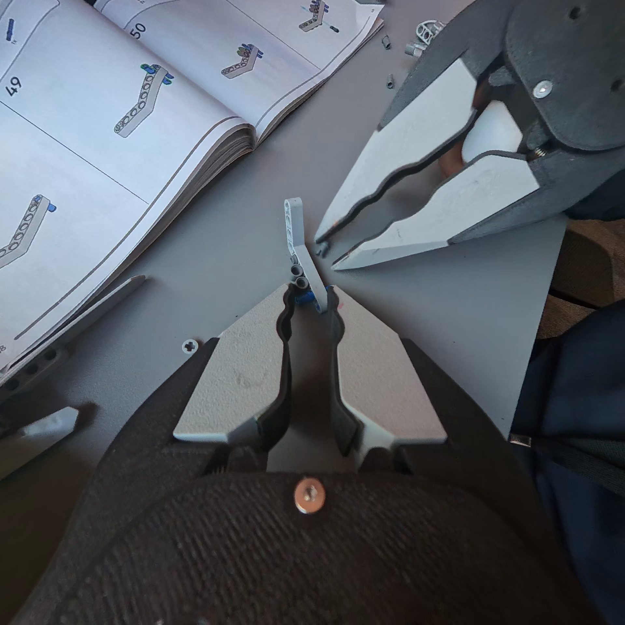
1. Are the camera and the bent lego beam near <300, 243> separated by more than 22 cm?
no
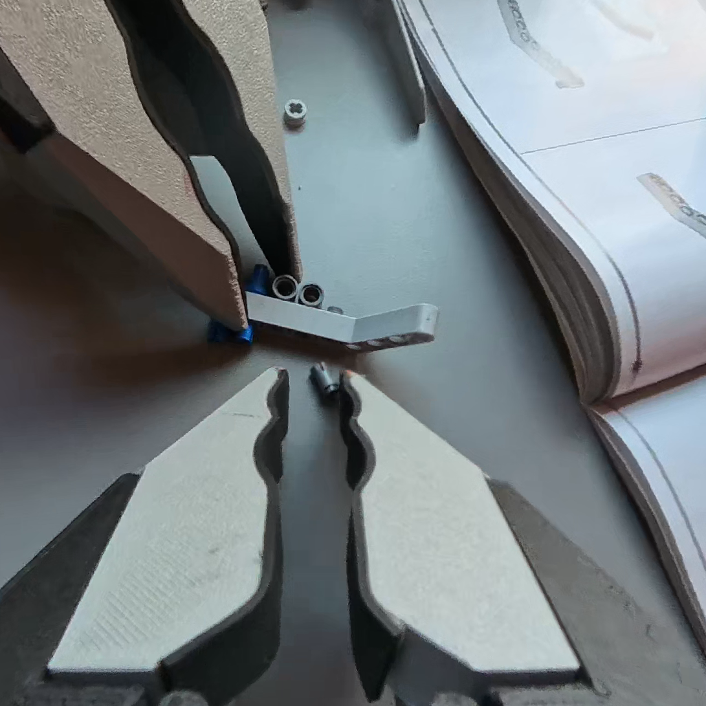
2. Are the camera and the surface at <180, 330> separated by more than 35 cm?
no
